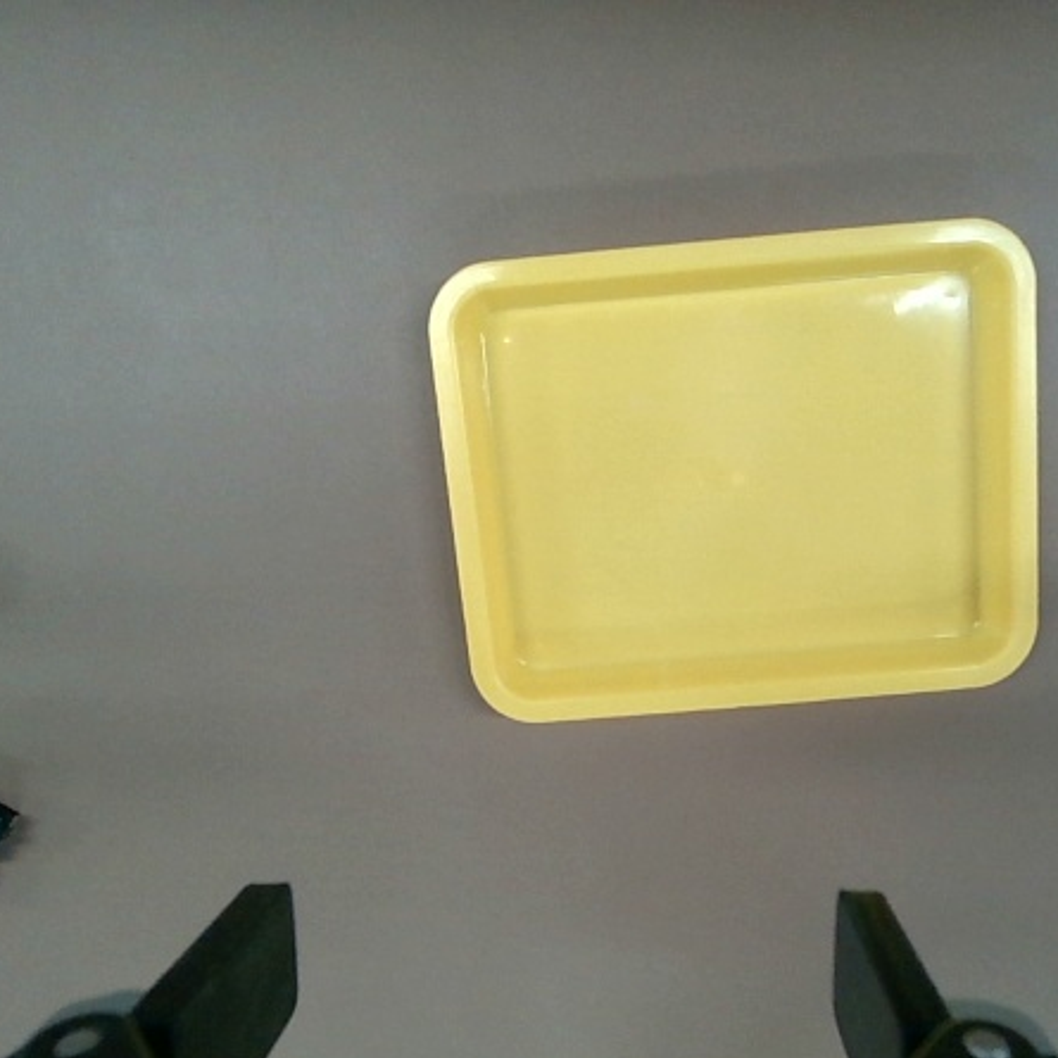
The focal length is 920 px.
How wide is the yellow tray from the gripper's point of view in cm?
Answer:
33.0
